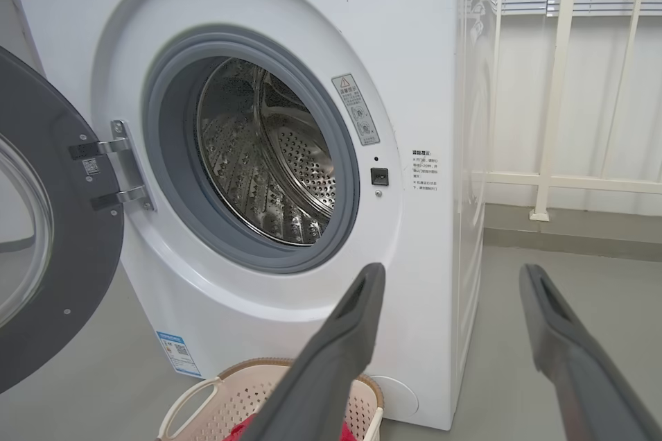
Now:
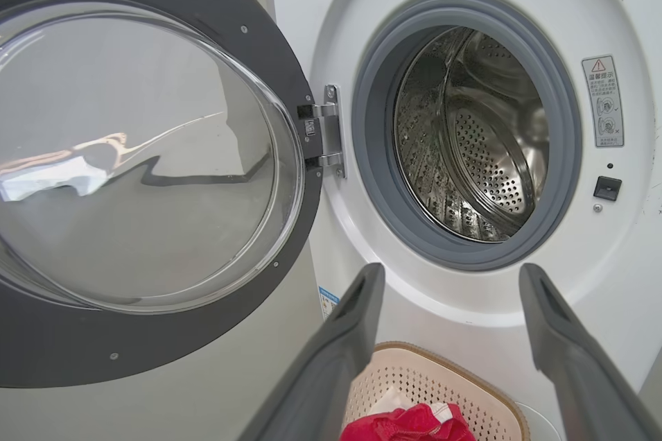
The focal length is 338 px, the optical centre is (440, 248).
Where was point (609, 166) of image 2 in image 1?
[375, 159]
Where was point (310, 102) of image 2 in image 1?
[88, 140]
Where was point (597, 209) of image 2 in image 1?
[378, 194]
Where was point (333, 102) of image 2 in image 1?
[123, 136]
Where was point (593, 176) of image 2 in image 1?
[367, 169]
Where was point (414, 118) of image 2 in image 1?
[231, 141]
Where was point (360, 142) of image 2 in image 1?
[161, 172]
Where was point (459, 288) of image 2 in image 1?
[296, 291]
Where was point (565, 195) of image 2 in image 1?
[353, 188]
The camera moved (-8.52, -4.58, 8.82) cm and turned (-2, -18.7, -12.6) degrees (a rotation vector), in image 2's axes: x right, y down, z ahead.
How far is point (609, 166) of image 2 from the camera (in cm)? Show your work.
In image 1: (375, 159)
Lens distortion: small
Without the rotation = (375, 159) rotated by (2, 18.7, 12.6) degrees = (508, 146)
Shift in x = 508 - 609 = -101 px
Pixels from centre = 508 - 440 = 68 px
Depth = (focal length · move right - pixels from centre · move ahead) / shift = (338 · (-8.52) - 68 · 8.82) / (-101) = (-2879.76 - 599.76) / (-101) = -3479.52 / (-101) = 34.5 cm
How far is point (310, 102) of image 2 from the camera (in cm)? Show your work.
In image 1: (88, 140)
Lens distortion: too large to triangulate
Depth by eye ≈ 50.1 cm
